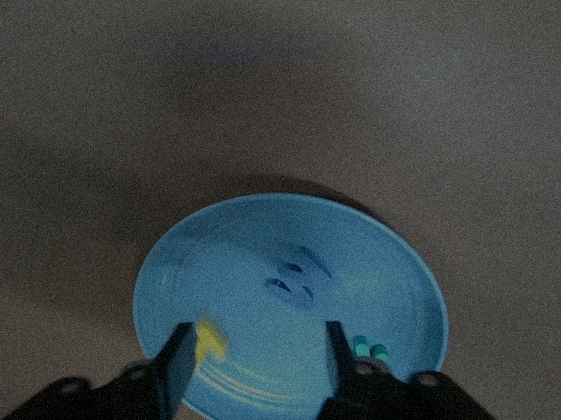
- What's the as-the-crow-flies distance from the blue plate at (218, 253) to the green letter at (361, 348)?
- approx. 115 millimeters
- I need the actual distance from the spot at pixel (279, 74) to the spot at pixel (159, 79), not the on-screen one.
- approx. 66 millimeters
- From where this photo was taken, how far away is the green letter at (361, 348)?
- approx. 227 millimeters
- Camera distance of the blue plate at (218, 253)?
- approx. 217 millimeters
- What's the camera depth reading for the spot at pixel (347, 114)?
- approx. 181 millimeters
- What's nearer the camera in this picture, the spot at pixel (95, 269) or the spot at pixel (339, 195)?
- the spot at pixel (339, 195)
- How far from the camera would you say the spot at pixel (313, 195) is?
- approx. 200 millimeters
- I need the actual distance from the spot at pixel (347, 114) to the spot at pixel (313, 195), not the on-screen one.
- approx. 50 millimeters
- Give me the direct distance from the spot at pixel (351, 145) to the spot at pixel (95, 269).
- approx. 194 millimeters
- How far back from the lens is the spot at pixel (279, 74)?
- approx. 177 millimeters
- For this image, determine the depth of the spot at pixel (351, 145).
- approx. 187 millimeters
